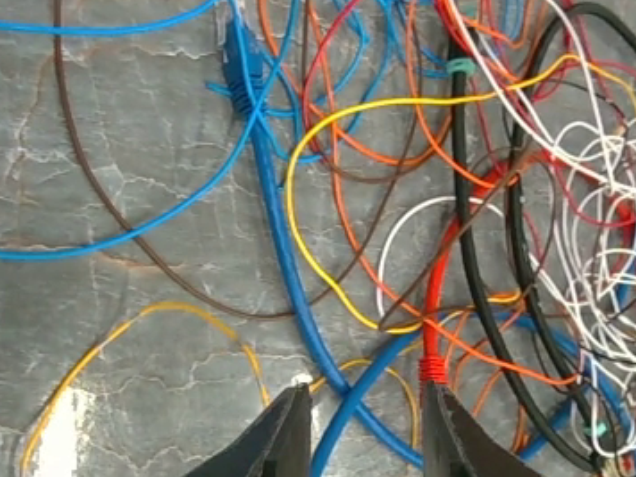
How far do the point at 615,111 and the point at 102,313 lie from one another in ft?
1.127

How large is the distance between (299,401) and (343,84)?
0.639 feet

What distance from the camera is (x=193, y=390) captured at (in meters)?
0.247

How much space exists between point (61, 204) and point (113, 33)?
0.060 meters

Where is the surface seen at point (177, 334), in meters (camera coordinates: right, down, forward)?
(-0.049, 0.034, 0.246)

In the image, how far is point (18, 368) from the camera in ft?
0.703

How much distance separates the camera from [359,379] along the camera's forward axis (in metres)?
0.282

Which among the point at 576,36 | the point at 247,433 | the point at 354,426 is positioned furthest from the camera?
the point at 576,36

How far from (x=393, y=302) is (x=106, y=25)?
0.154m

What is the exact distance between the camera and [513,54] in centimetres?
37.1

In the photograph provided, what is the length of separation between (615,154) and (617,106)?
0.031 meters

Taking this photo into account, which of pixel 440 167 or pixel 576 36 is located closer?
pixel 440 167

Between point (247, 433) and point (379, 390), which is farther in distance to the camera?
point (379, 390)

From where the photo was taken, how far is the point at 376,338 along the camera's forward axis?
0.298 meters

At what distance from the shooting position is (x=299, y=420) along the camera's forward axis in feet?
0.394

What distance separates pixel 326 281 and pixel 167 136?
8.3 centimetres

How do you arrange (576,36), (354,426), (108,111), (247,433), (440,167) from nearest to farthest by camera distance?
(247,433), (108,111), (354,426), (440,167), (576,36)

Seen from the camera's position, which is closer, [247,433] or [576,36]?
[247,433]

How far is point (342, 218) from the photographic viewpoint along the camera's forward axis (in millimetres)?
294

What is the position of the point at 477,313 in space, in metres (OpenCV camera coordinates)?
(0.074, 0.035, 0.319)

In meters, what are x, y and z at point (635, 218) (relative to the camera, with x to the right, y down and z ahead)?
(0.191, -0.012, 0.412)

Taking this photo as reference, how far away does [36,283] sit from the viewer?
0.722 feet

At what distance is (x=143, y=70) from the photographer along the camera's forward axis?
0.816ft
